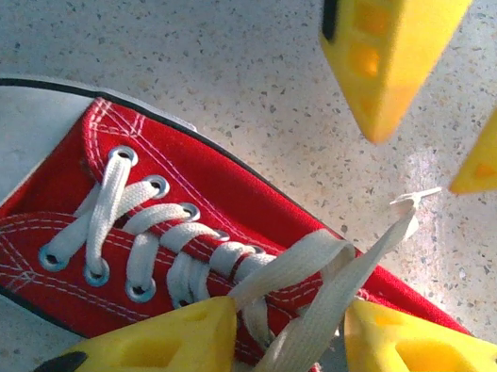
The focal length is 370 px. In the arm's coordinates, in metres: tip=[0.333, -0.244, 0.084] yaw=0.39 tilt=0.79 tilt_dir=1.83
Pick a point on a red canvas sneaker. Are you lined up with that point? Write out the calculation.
Red canvas sneaker: pixel (125, 219)
Spot straight below the gripper: (290, 320)
Offset right in the picture: about -0.053 m
Offset up in the picture: about 0.031 m
Picture right, in the arm's axes = (cos(yaw), sin(yaw)) = (cos(0.39), sin(0.39)) = (0.925, 0.380)
Picture up, in the arm's axes = (-sin(yaw), cos(yaw)) = (-0.380, 0.925)
Move = offset right * picture right + offset up * picture up = -0.053 * (0.925, 0.380) + 0.031 * (-0.380, 0.925) = (-0.061, 0.009) m
Goal = tip + move = (0.333, -0.244) + (-0.061, 0.009) = (0.272, -0.235) m
Length of the move = sqrt((-0.061)^2 + 0.009^2) = 0.062 m
Lined up (within 0.02 m)? 0.062 >= 0.02, so no
